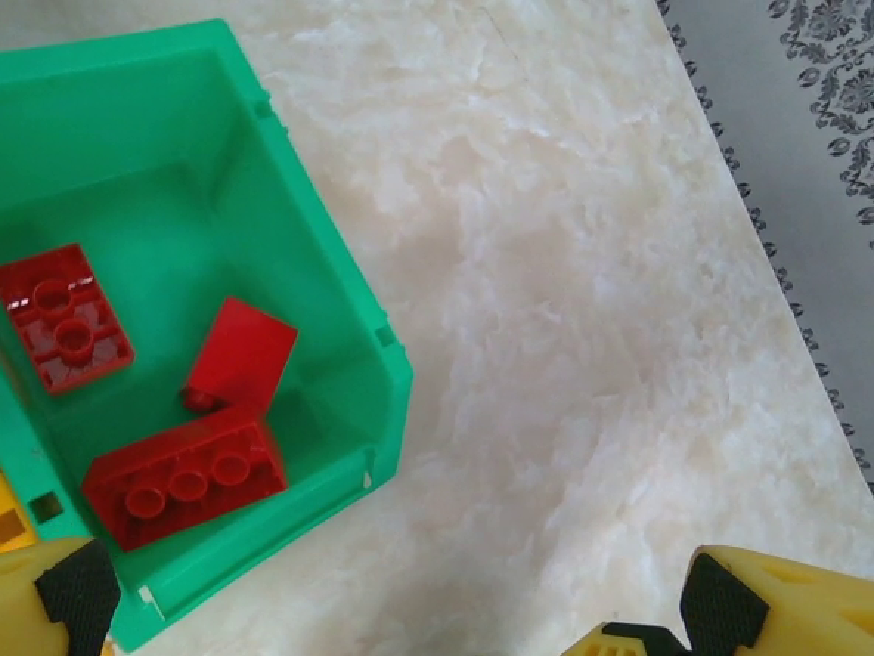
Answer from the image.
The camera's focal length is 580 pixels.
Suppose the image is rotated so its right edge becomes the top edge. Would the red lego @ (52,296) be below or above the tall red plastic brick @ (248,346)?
below
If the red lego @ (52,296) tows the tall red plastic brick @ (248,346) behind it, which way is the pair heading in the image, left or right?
left
